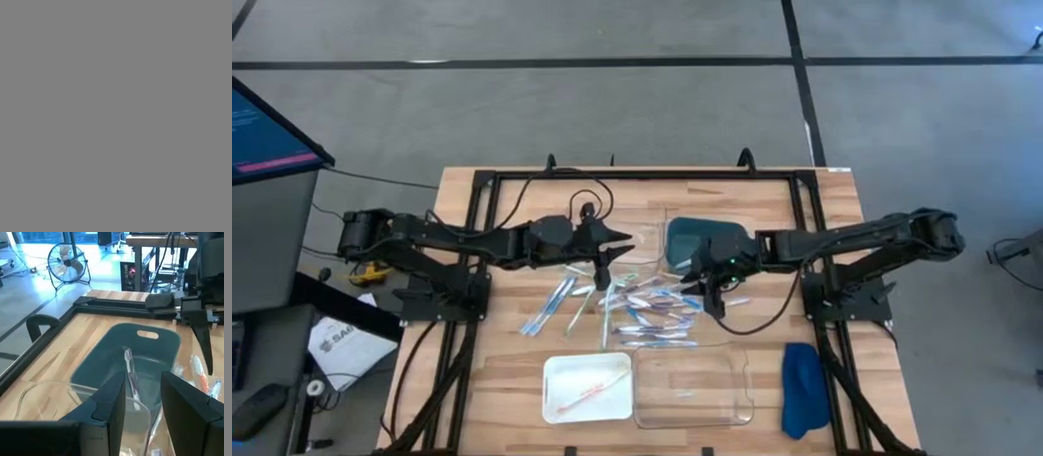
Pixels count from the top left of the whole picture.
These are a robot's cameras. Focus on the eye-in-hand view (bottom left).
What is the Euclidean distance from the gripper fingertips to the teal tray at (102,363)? It measures 290 mm.
